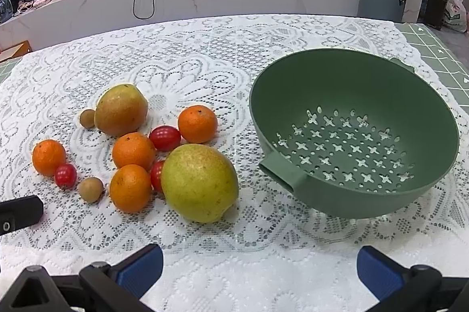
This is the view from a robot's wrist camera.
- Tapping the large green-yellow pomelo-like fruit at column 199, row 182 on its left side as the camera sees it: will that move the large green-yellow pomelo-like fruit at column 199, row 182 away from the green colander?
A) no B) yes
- A)
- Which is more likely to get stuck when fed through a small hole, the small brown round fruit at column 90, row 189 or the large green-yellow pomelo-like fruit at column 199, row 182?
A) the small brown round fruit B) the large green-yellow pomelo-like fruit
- B)
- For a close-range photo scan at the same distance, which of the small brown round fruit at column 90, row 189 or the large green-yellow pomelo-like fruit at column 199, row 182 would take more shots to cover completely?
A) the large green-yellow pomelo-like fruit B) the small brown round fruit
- A)
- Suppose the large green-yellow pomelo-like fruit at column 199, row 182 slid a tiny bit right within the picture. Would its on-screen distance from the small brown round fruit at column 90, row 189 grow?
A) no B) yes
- B)
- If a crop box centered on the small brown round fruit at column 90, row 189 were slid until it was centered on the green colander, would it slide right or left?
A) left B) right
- B)
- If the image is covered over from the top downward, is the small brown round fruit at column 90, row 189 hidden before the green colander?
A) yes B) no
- B)
